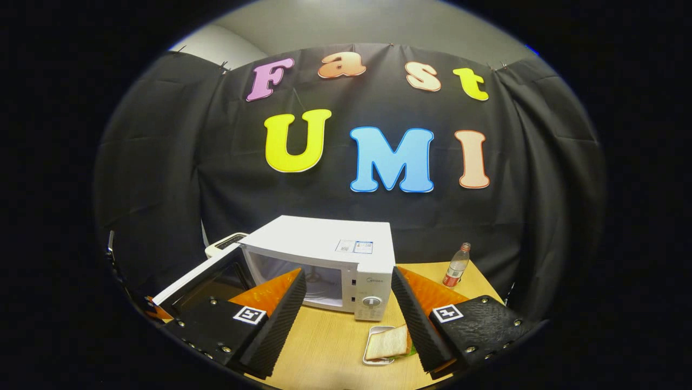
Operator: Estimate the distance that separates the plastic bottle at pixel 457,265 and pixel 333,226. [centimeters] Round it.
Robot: about 44 centimeters
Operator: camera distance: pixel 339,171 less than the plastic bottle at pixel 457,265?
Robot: no
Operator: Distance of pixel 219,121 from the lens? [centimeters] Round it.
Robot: about 67 centimeters
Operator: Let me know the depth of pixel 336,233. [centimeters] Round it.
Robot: about 49 centimeters
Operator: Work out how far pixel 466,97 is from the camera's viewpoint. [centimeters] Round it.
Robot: about 57 centimeters
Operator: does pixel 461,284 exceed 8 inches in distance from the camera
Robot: yes
